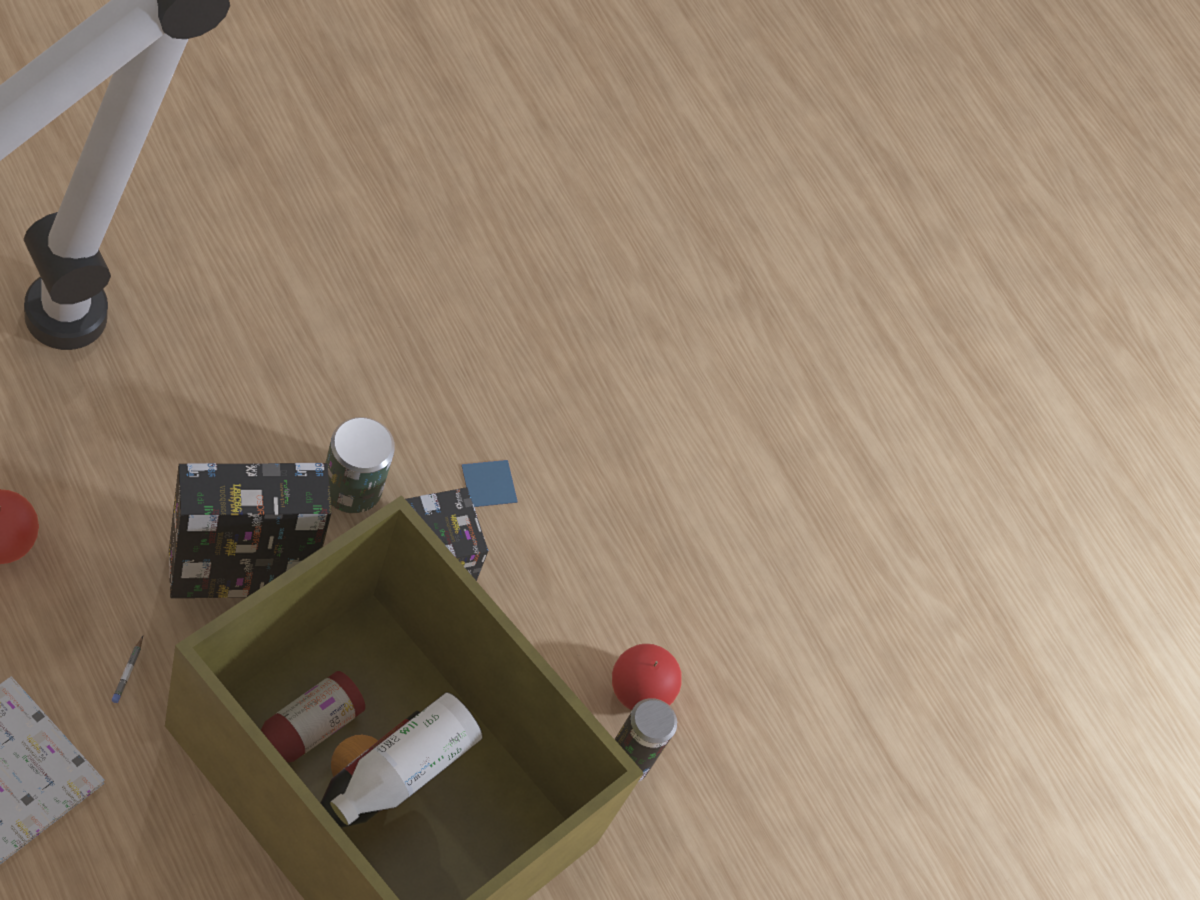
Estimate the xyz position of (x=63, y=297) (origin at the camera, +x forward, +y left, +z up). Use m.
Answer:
(2.484, 0.619, 0.176)

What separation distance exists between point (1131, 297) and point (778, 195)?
516 mm

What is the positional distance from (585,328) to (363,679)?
0.577 meters

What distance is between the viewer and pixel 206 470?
231.0cm

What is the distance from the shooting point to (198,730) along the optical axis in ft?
7.508

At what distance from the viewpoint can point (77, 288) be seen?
2483 millimetres

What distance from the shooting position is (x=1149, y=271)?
302.5cm

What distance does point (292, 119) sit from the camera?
282.2 cm

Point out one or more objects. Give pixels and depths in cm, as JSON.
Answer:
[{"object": "bottle", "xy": [409, 758], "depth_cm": 222.7}]

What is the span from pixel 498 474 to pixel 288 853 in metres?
0.569

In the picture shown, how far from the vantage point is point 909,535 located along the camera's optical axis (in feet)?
8.922

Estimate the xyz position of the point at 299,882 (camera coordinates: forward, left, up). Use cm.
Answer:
(229.9, 32.1, -46.2)

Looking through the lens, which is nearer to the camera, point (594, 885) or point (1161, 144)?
point (594, 885)

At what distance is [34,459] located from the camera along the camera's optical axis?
2501 millimetres

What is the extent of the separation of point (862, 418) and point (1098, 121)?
68.4 cm

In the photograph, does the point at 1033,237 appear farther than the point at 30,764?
Yes

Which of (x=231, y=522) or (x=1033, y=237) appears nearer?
(x=231, y=522)

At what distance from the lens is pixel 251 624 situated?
2.274m
